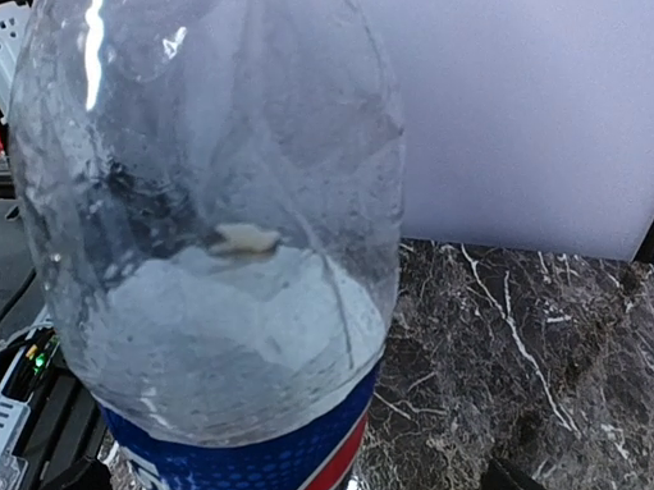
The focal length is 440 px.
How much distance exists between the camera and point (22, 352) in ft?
1.176

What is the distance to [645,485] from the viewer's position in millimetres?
292

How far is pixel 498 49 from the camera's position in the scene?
462mm

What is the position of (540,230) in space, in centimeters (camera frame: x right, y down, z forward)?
(32.1, -2.4, 60.8)

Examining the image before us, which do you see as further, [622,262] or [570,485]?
[622,262]

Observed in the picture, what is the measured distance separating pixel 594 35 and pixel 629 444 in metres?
0.465

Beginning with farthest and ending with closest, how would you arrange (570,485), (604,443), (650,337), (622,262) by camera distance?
1. (622,262)
2. (650,337)
3. (604,443)
4. (570,485)

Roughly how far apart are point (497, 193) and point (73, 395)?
562 millimetres

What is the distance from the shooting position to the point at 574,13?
42.5cm

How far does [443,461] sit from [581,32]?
0.502m

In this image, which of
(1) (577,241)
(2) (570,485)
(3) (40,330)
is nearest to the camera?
(2) (570,485)

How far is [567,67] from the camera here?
0.466 meters

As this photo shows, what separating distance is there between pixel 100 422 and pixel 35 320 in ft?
0.521

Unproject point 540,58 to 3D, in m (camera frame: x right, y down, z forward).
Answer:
(0.263, -0.229, 0.463)

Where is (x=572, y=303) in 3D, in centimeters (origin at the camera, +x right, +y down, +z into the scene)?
(30.7, 6.9, 48.6)

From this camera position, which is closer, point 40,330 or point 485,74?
point 40,330

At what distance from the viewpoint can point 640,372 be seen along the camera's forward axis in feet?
1.312

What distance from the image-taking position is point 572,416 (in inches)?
14.04

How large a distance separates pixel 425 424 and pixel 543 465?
0.378ft

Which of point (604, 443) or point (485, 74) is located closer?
point (604, 443)

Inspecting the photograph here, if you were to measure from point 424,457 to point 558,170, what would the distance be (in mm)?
432

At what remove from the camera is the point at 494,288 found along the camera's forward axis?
496mm

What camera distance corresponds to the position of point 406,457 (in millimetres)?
322
